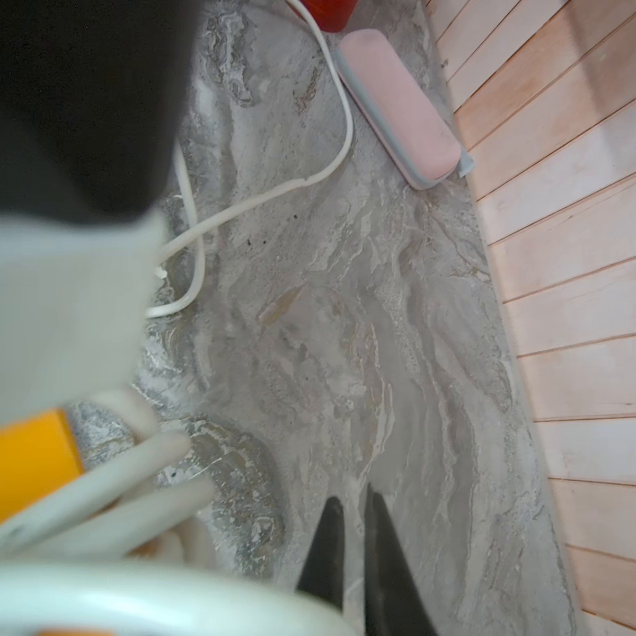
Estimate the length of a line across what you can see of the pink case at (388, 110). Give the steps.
Real span: about 7.0 cm
Opposite edges: (370, 123), (420, 89)
Apparent span = sqrt((420 - 370)^2 + (123 - 89)^2) = 60 px
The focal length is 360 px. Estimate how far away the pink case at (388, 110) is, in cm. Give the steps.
Distance from the camera = focal length * real span / apparent span = 360 * 7.0 / 60 = 42.0 cm
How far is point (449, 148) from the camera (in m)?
0.403
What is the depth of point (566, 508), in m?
0.425
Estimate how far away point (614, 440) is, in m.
0.384
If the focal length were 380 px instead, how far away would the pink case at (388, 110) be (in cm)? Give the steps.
Distance from the camera = focal length * real span / apparent span = 380 * 7.0 / 60 = 44.3 cm
